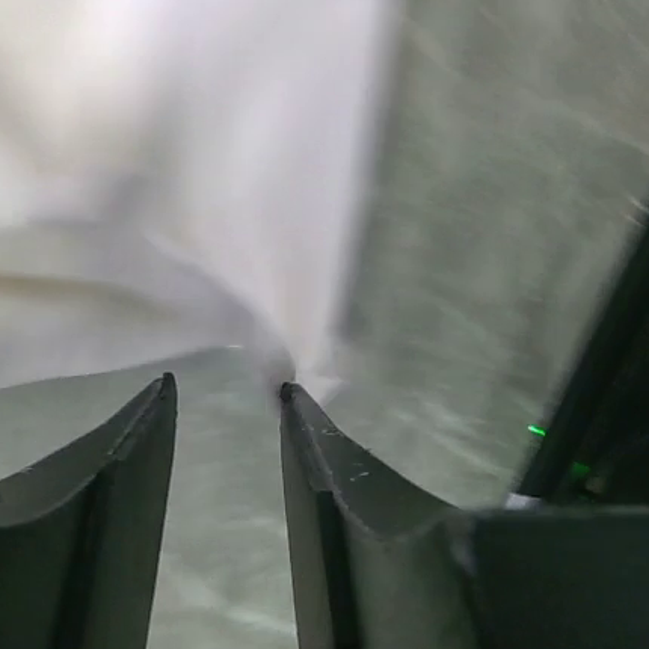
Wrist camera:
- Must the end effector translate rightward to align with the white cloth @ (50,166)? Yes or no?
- No
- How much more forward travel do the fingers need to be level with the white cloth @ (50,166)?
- About 6.2 centimetres
